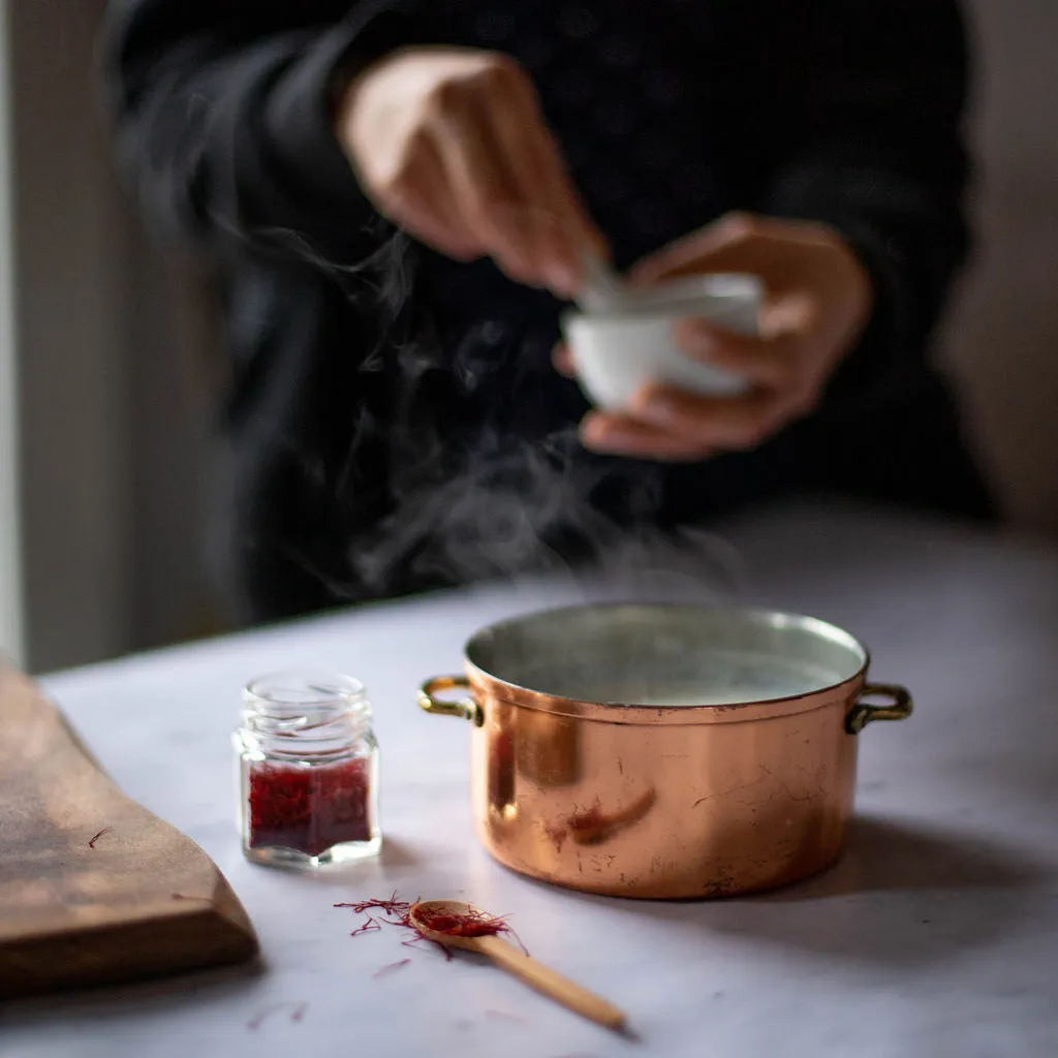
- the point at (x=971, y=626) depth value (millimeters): 939
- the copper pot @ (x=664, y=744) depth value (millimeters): 595
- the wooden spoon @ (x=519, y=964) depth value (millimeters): 566
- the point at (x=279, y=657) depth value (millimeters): 871
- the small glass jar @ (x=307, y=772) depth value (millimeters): 628
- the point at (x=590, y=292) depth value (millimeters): 885
